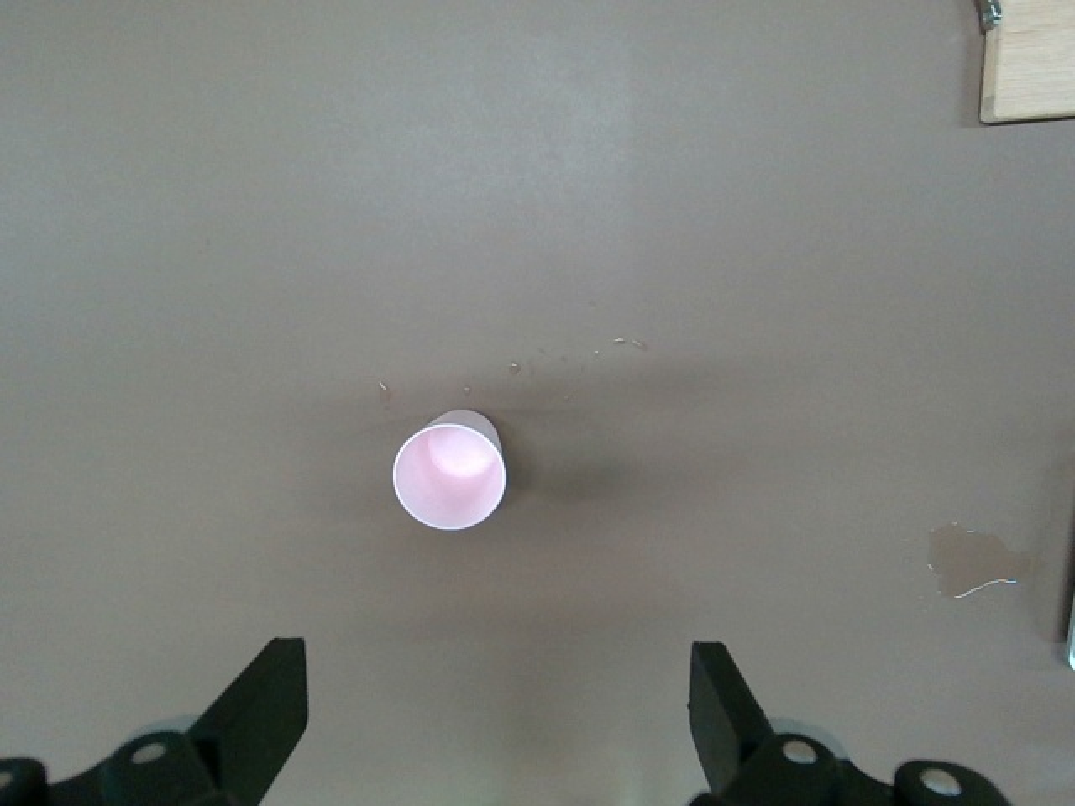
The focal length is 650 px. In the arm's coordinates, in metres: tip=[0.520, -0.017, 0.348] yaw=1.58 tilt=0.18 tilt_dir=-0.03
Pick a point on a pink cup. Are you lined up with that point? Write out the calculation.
Pink cup: at (449, 474)
Where the gripper would land: (532, 367)
Offset right in the image ≈ -0.069 m
Offset up in the image ≈ -0.083 m
Image right, in the arm's axes = (cos(yaw), sin(yaw)) = (cos(1.58), sin(1.58)) = (-0.009, 1.000)
Image up, in the arm's axes = (-sin(yaw), cos(yaw)) = (-1.000, -0.009)
Move = offset right × image right + offset up × image up = -0.069 × (-0.009, 1.000) + (-0.083) × (-1.000, -0.009) = (0.084, -0.068) m
Goal = tip + move = (0.520, -0.017) + (0.084, -0.068) = (0.604, -0.085) m
Length of the move = √(0.084² + (-0.068)²) = 0.108 m
Lined up (within 0.02 m)? 0.108 ≥ 0.02, so no
